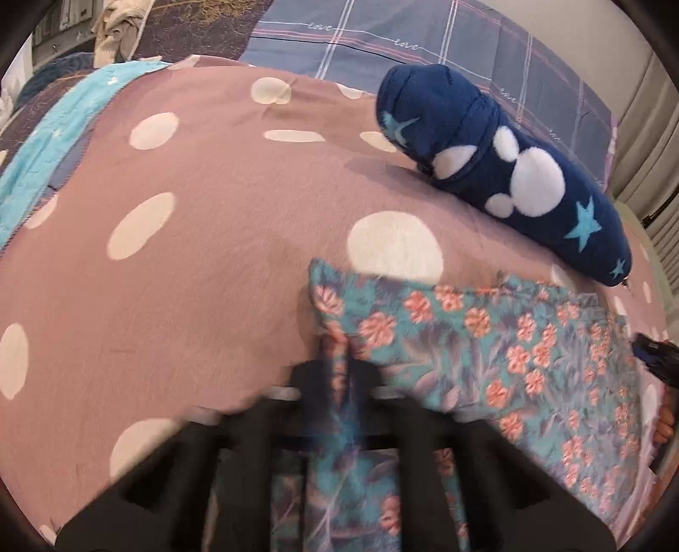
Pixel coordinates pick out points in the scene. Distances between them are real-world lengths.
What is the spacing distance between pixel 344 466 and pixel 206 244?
144mm

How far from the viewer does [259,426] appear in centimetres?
6.8

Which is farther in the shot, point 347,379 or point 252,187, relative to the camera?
point 252,187

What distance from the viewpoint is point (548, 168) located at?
0.158 metres

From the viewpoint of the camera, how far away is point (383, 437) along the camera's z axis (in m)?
0.073

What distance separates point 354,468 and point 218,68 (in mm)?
525

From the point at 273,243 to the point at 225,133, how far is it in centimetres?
19.2

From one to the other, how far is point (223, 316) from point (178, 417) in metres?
0.058

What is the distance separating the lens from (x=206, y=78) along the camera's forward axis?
0.286 m

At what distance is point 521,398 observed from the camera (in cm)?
12.3

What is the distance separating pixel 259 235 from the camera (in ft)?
0.520

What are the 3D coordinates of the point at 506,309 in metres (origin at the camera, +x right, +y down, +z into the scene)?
(0.119, 0.023, 0.155)

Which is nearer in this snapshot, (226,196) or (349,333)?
(349,333)

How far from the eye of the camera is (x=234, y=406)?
0.102m

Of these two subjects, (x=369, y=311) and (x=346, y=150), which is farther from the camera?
(x=346, y=150)

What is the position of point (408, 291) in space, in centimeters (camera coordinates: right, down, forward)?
(4.1, 0.9, 14.6)

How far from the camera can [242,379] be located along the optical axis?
10.9 cm
